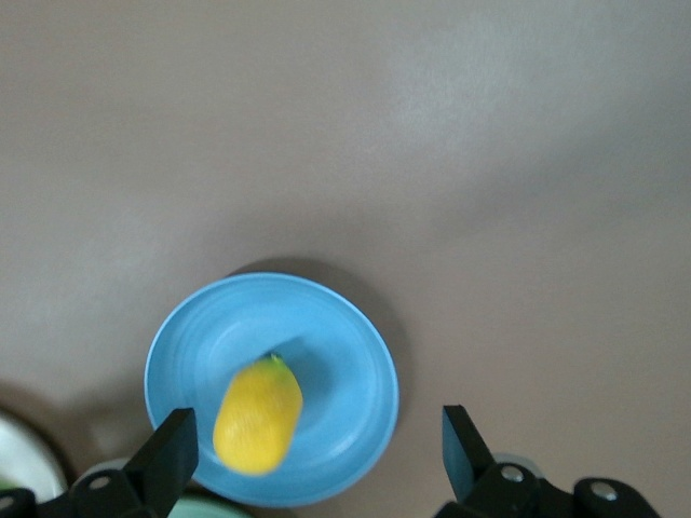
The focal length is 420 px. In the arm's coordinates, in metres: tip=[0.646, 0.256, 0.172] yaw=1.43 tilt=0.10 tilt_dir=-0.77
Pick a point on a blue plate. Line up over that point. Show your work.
Blue plate: at (340, 345)
Where the gripper would land: (343, 297)
Gap right in the picture: about -0.004 m
Gap up in the picture: about -0.043 m
Picture right, in the arm's axes = (cos(yaw), sin(yaw)) = (cos(1.43), sin(1.43)) = (0.140, 0.990)
Picture up, in the arm's axes = (-sin(yaw), cos(yaw)) = (-0.990, 0.140)
Move = gap right * picture right + gap up * picture up = -0.004 * (0.140, 0.990) + (-0.043) * (-0.990, 0.140) = (0.042, -0.010) m
Target = tip + move = (0.646, 0.256) + (0.042, -0.010) = (0.688, 0.246) m
Length of the move = sqrt(0.042^2 + (-0.010)^2) = 0.043 m
Lined up before moving (within 0.02 m)? 0.043 >= 0.02, so no
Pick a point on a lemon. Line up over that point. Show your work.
Lemon: at (257, 416)
Where the gripper would land: (343, 297)
Gap right in the picture: about -0.061 m
Gap up in the picture: about -0.076 m
Picture right, in the arm's axes = (cos(yaw), sin(yaw)) = (cos(1.43), sin(1.43)) = (0.140, 0.990)
Picture up, in the arm's axes = (-sin(yaw), cos(yaw)) = (-0.990, 0.140)
Move = gap right * picture right + gap up * picture up = -0.061 * (0.140, 0.990) + (-0.076) * (-0.990, 0.140) = (0.067, -0.071) m
Target = tip + move = (0.646, 0.256) + (0.067, -0.071) = (0.713, 0.185) m
Length of the move = sqrt(0.067^2 + (-0.071)^2) = 0.098 m
Lined up before moving (within 0.02 m)? 0.098 >= 0.02, so no
